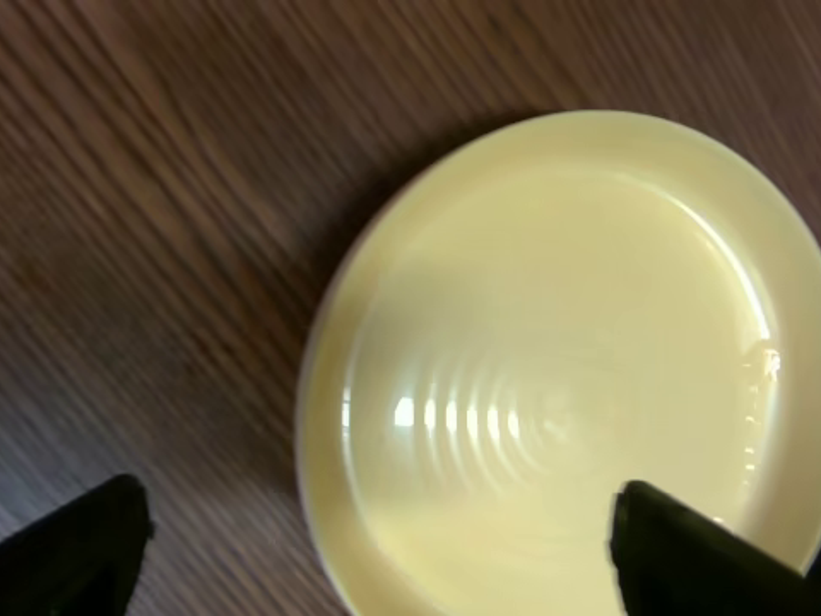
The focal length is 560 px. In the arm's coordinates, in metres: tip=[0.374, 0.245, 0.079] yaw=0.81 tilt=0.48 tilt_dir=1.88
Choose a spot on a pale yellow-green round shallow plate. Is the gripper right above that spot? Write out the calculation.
Pale yellow-green round shallow plate: pixel (580, 339)
Spot straight below the gripper: (321, 415)
Offset right in the picture ≈ 0.095 m
Offset up in the picture ≈ 0.020 m
Picture right, in the arm's axes = (cos(yaw), sin(yaw)) = (cos(0.81), sin(0.81)) = (0.689, 0.724)
Picture up, in the arm's axes = (-sin(yaw), cos(yaw)) = (-0.724, 0.689)
Move = offset right × picture right + offset up × picture up = 0.095 × (0.689, 0.724) + 0.020 × (-0.724, 0.689) = (0.051, 0.083) m
New position = tip + move = (0.374, 0.245) + (0.051, 0.083) = (0.425, 0.328) m
Length of the move = √(0.051² + 0.083²) = 0.097 m
Lined up (within 0.02 m)? 0.097 ≥ 0.02, so no
